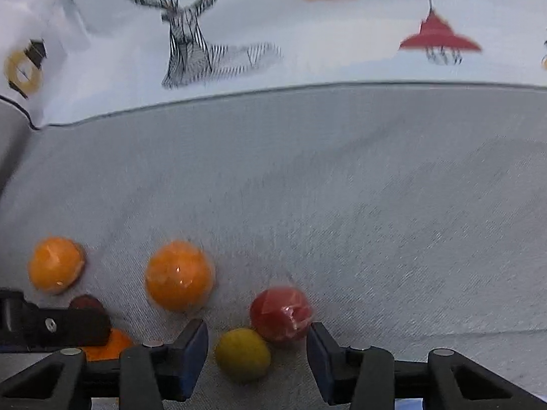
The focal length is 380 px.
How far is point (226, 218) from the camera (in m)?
0.235
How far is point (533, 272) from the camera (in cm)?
16.5
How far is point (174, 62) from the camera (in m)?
0.362
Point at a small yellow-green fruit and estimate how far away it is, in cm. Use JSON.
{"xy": [242, 353], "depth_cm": 17.1}
